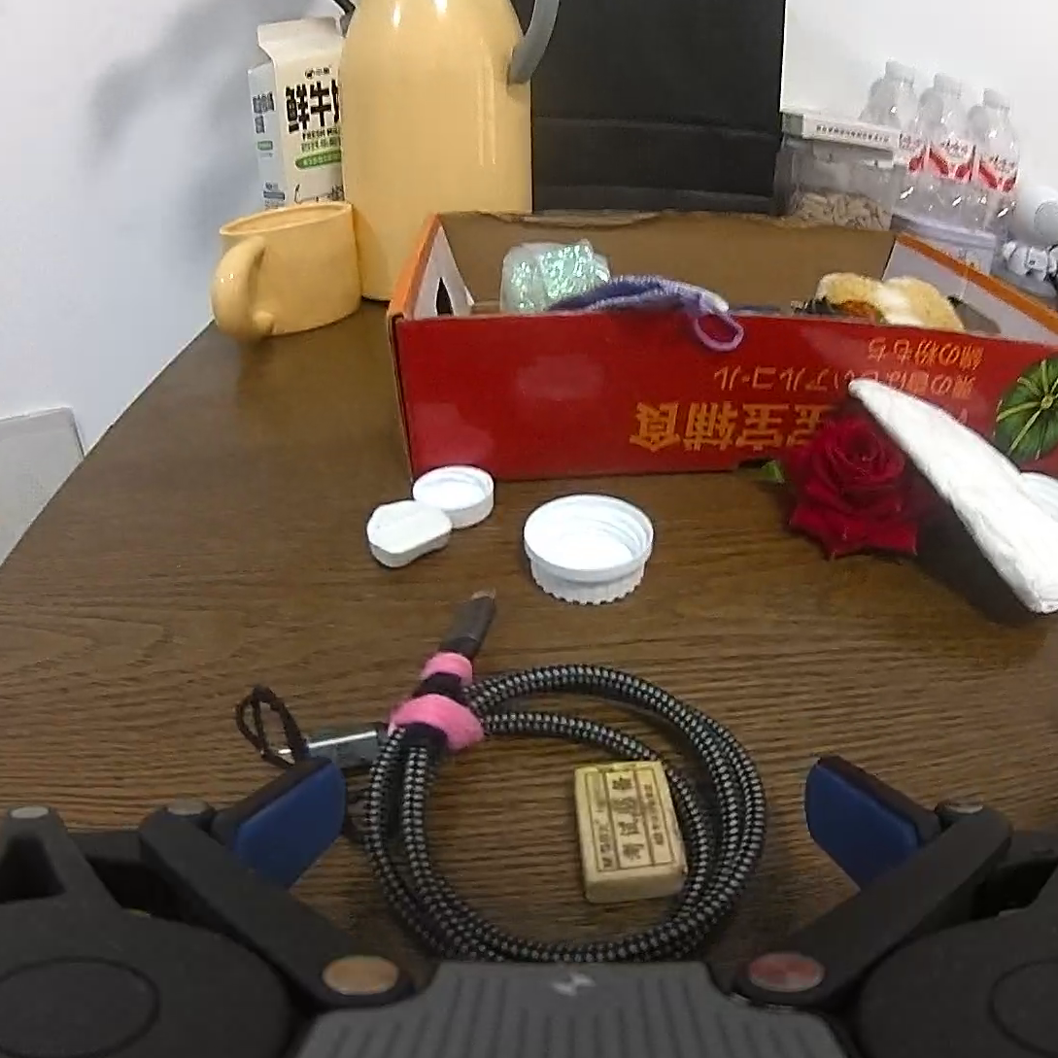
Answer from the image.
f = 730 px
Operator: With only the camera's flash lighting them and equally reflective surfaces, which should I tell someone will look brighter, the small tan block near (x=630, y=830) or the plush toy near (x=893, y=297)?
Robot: the small tan block
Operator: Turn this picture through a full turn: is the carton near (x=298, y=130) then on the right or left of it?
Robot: left
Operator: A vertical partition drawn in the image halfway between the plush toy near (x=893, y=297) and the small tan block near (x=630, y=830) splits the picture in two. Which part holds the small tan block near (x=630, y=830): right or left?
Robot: left
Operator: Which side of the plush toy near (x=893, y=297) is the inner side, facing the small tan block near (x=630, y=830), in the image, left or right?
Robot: left
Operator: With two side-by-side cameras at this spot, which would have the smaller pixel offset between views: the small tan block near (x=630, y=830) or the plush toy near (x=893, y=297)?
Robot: the plush toy
